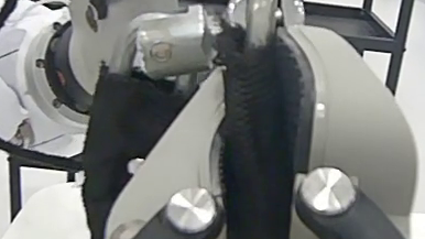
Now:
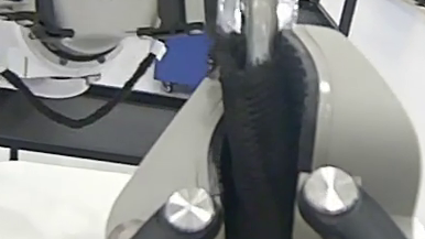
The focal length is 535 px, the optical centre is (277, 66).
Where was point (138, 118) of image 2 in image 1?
hidden
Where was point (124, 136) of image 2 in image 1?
hidden
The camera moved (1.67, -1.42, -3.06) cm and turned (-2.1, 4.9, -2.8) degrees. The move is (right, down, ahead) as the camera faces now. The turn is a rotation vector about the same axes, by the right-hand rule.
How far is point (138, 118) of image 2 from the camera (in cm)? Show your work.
In image 1: hidden, so can't triangulate
Estimated depth: about 135.9 cm
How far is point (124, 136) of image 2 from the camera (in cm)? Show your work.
In image 1: hidden, so can't triangulate
Estimated depth: about 125.0 cm
